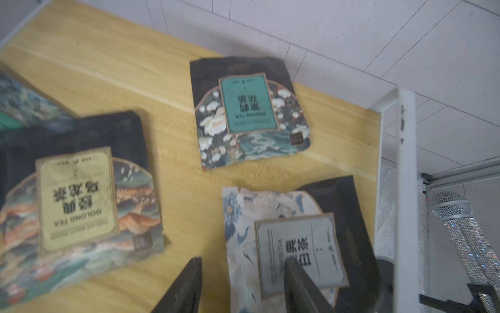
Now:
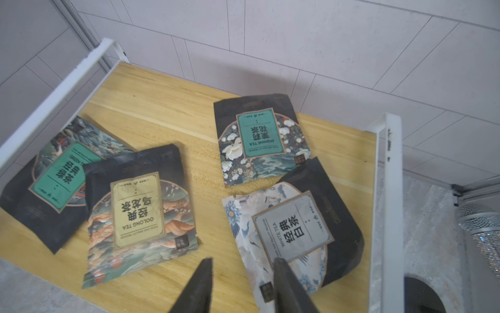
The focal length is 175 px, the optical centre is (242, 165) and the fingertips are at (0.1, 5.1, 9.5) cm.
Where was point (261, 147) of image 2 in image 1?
[249, 121]
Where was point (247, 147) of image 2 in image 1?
[232, 120]
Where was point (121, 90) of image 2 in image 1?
[58, 33]
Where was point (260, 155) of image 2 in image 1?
[249, 130]
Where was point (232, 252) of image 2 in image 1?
[211, 253]
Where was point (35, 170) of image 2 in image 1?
out of view
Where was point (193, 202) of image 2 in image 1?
[160, 188]
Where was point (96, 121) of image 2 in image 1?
[18, 73]
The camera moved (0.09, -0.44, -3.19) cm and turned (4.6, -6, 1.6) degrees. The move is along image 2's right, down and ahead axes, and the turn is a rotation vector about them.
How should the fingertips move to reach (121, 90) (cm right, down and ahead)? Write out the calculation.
In image 1: (58, 33)
Lens distortion: small
Corrected for the turn = (58, 33) rotated by (-4.6, 6, -1.6) degrees = (98, 69)
Disparity in x = 98 − 121 = -23 px
Pixels from centre = 98 − 242 = -144 px
Depth = (focal length × move right − pixels from centre × move ahead) / disparity = (175 × 0.09 − (-144) × (-3.19)) / (-23) = (15.75 − 459.36) / (-23) = -443.61 / (-23) = 19.3 cm
Right of the camera ≈ -13.3 cm
Down from the camera ≈ -7.8 cm
From the fingertips = (right, down, depth) − fingertips = (-13.3, -7.8, 19.3) − (0.1, 5.1, 9.5) = (-13.4, -12.9, 9.8) cm
Would closing now pinch that exact spot? no
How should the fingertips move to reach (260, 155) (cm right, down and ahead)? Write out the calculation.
In image 1: (249, 130)
Lens distortion: small, but non-square pixels can throw off triangulation
Depth by eye ≈ 15.3 cm
Right of the camera = (x − centre x) × depth / focal length = (260 − 242) × 15.3 / 175 = 1.6 cm
Down from the camera = (y − centre y) × depth / focal length = (155 − 165) × 15.3 / 175 = -0.9 cm
From the fingertips = (right, down, depth) − fingertips = (1.6, -0.9, 15.3) − (0.1, 5.1, 9.5) = (1.5, -6.0, 5.8) cm
Would closing now pinch that exact spot? no
